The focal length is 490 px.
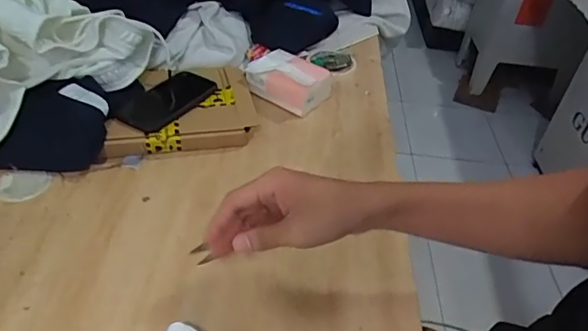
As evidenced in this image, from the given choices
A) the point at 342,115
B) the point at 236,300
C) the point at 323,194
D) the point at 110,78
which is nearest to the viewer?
the point at 323,194

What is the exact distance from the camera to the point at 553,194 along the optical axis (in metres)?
0.447

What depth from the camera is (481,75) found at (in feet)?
7.753

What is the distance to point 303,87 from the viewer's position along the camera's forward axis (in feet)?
2.536

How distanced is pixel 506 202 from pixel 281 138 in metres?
0.384

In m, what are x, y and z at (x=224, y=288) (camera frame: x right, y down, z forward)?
(-0.075, 0.134, 0.538)

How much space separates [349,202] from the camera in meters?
0.446

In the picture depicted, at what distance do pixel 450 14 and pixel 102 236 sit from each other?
2575 millimetres

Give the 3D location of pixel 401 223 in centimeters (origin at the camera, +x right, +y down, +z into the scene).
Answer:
(10.3, 5.5, 46.1)

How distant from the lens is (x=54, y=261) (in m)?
0.564

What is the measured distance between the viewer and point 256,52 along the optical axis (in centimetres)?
87.5

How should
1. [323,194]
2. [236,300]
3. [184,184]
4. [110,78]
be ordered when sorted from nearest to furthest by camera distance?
[323,194], [236,300], [184,184], [110,78]

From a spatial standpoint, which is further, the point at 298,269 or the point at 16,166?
the point at 16,166

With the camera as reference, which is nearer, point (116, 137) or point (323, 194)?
point (323, 194)

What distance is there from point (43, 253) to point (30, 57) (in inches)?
11.60

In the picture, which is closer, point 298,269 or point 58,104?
point 298,269

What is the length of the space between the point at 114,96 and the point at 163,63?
0.424 feet

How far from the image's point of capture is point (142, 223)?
61.5 cm

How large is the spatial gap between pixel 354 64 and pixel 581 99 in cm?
119.7

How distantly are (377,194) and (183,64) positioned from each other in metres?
0.494

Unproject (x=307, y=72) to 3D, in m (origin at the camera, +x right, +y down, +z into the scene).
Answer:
(0.023, -0.156, 0.809)

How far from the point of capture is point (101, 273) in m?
0.564

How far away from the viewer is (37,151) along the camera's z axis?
2.171ft
